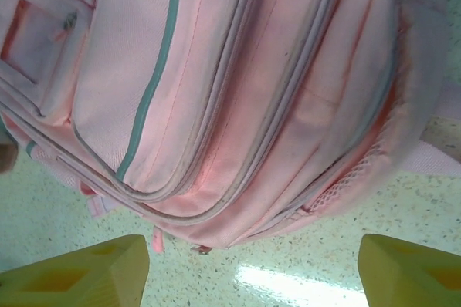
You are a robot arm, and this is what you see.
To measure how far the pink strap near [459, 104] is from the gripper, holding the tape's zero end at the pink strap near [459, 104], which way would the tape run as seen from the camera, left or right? Left
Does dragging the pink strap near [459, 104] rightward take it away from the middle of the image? Yes
